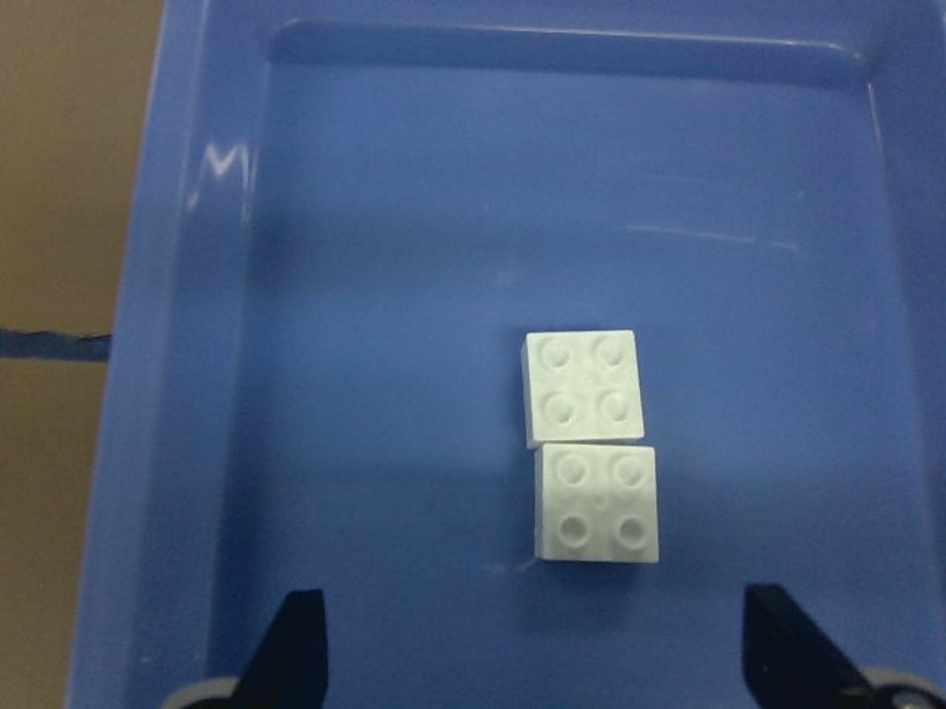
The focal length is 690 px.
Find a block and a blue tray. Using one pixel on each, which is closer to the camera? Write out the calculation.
Block: pixel (596, 491), depth ≈ 21.7 cm
Blue tray: pixel (389, 188), depth ≈ 25.3 cm
Depths: 21.7 < 25.3
Answer: block
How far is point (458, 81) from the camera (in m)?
0.265
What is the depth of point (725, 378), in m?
0.245
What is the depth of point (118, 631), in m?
0.170
